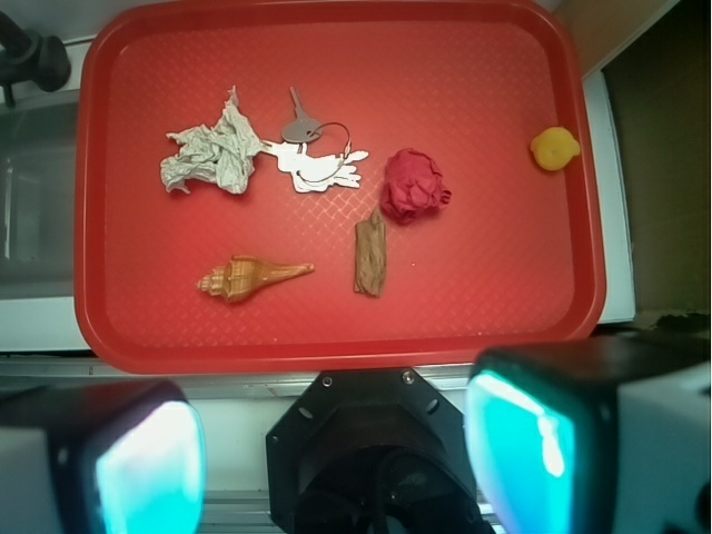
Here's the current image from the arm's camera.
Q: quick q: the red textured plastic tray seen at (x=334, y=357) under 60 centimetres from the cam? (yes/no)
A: Yes
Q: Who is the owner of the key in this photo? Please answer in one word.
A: Unknown
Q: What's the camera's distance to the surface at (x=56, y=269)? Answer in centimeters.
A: 28.5
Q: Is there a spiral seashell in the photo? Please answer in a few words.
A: Yes, there is.
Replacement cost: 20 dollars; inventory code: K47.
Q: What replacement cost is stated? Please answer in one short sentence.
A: The stated replacement cost is 20 dollars.
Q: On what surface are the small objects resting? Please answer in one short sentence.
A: They are resting on a red tray with a textured surface.
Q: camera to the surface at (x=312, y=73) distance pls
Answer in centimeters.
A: 28.3
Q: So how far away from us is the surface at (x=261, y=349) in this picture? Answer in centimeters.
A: 26.7
